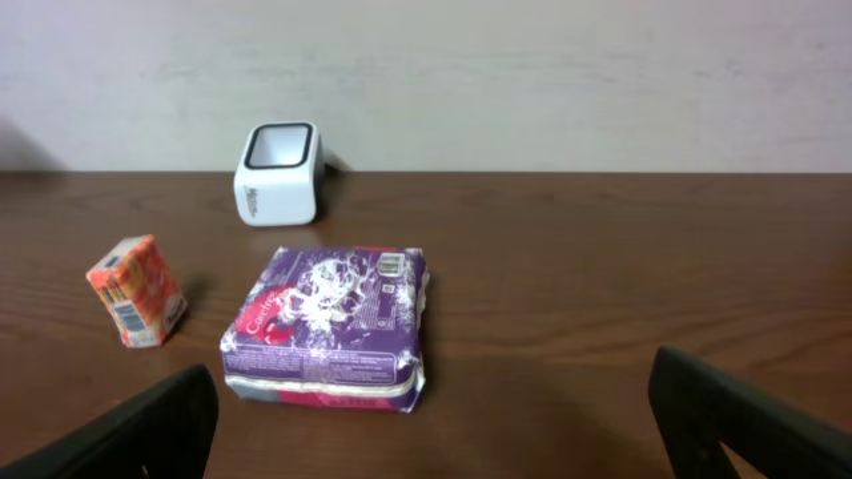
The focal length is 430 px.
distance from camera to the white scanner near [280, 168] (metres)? The camera is 0.465 m from the white scanner near [280, 168].
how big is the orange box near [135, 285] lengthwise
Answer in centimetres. It measures roughly 8.0 cm.
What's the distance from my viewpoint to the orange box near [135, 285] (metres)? Roughly 0.308 m.
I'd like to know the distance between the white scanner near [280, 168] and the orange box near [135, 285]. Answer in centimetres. Roughly 19.8 cm in a straight line.
